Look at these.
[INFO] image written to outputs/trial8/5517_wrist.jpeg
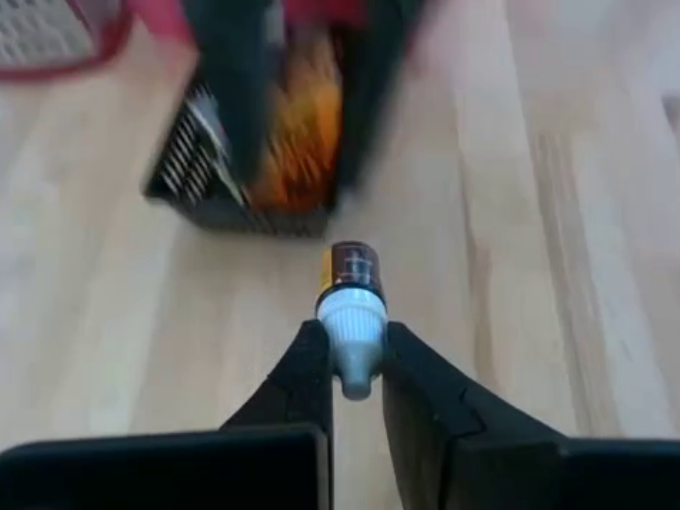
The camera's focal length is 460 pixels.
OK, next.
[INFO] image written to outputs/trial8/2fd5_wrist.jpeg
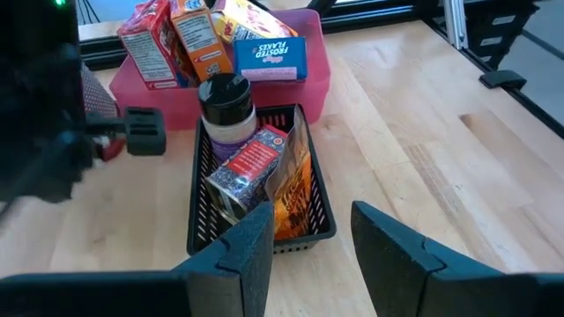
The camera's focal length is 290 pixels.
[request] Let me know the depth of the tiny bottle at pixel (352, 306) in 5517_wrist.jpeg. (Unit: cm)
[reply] 10.7
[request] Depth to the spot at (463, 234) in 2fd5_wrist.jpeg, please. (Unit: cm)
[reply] 26.2
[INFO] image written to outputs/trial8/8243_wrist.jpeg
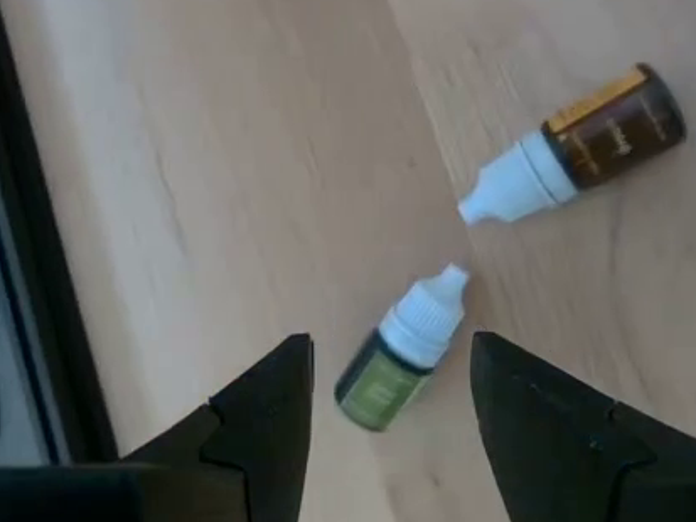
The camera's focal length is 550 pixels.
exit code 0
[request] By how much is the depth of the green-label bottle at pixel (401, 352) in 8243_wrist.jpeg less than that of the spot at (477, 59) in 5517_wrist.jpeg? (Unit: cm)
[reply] 22.6
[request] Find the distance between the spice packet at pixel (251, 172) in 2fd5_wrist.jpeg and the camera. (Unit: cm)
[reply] 23.4
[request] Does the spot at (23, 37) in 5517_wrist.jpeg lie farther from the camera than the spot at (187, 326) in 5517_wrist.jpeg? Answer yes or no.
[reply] Yes
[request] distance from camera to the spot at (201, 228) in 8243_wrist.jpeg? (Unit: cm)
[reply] 18.5
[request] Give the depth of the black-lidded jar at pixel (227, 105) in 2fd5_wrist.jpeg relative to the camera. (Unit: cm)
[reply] 22.5
